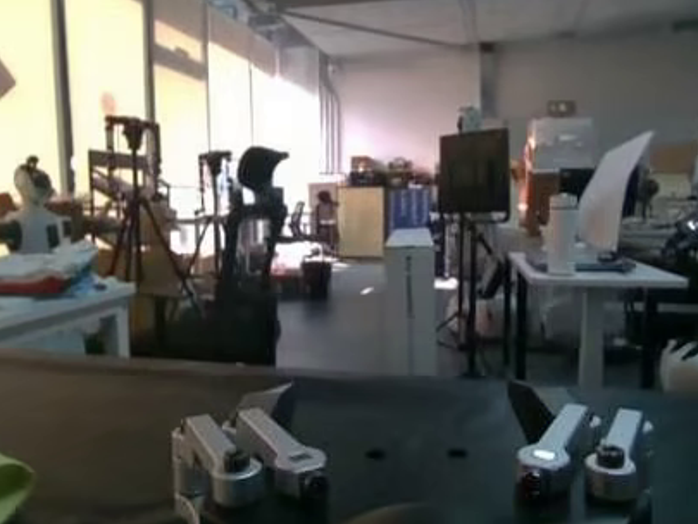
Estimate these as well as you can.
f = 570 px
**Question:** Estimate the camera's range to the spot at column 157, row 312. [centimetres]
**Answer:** 202.3 cm.

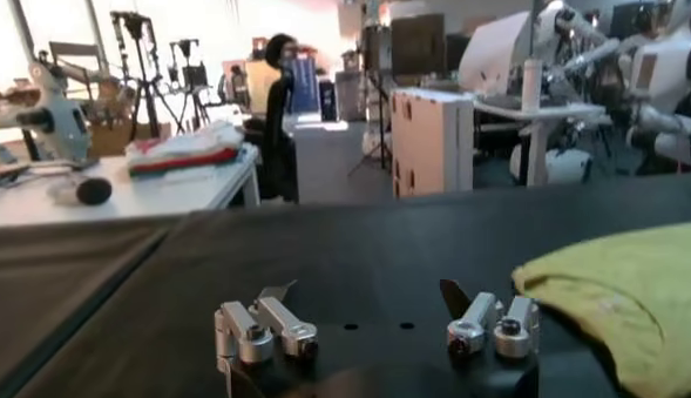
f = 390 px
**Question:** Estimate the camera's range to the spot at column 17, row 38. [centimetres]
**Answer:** 409.8 cm.

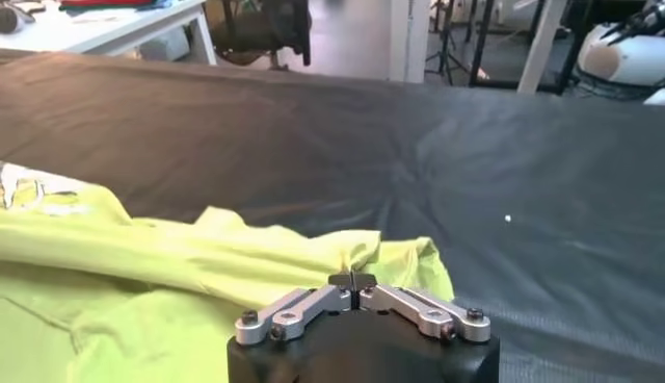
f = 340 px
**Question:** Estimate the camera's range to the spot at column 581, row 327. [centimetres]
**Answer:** 23.6 cm.

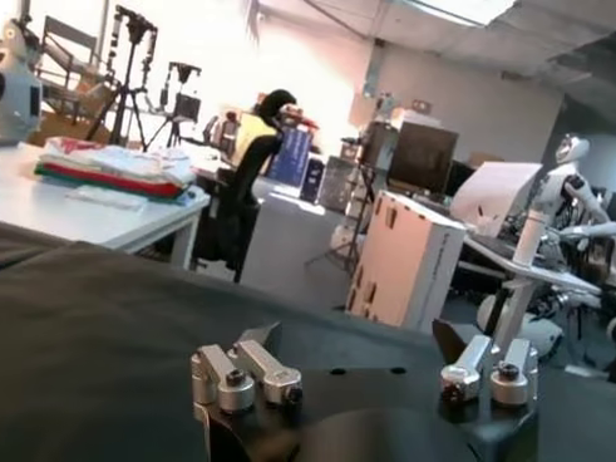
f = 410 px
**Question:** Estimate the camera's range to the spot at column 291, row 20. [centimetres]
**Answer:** 671.6 cm.

